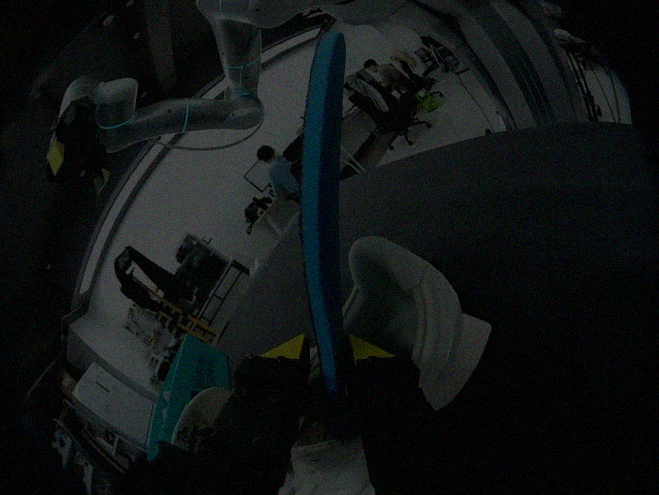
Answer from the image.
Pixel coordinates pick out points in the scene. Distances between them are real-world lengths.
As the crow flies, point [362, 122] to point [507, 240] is 415 cm.
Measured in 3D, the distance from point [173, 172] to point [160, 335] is 235 cm.
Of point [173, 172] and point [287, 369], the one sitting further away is point [173, 172].
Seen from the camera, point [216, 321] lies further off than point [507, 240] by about 259 cm.
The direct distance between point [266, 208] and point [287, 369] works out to 255 cm.
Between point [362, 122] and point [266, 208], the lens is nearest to point [266, 208].
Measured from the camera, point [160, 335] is 233 cm away.
